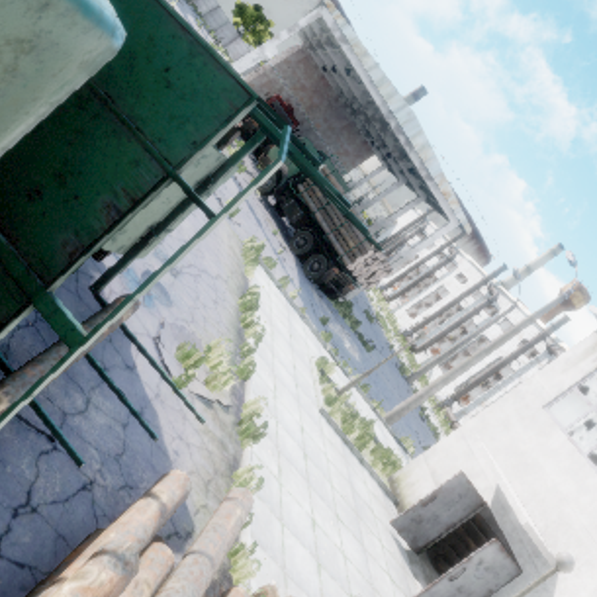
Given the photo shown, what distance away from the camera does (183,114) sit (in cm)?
372

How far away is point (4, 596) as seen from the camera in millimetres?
5429

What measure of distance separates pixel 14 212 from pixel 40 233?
0.21 metres

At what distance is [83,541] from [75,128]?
12.8ft

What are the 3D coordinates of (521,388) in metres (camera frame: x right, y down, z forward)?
(6.70, 2.62, 18.25)

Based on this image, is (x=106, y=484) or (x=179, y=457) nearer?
(x=106, y=484)

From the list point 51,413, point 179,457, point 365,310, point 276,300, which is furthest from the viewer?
point 365,310

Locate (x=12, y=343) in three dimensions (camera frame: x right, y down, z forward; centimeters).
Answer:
(-288, 39, 730)

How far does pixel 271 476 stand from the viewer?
37.3 ft

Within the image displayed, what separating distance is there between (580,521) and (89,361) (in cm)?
1123

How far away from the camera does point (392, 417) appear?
24577 millimetres

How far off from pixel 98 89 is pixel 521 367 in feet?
165

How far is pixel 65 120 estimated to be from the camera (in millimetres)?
3884

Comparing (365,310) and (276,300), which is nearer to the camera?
(276,300)

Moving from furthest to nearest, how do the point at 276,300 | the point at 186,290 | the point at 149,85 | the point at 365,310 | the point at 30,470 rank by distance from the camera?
1. the point at 365,310
2. the point at 276,300
3. the point at 186,290
4. the point at 30,470
5. the point at 149,85

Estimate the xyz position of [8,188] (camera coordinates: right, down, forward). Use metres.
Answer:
(-1.63, -0.67, 3.93)

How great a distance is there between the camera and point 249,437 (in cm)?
1111

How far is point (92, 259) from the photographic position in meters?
10.3

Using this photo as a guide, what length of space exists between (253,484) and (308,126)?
1759 inches

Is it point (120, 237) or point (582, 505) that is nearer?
point (120, 237)

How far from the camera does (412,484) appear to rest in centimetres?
1831

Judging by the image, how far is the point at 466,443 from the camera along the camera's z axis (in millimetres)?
18063

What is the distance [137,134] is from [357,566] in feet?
35.2
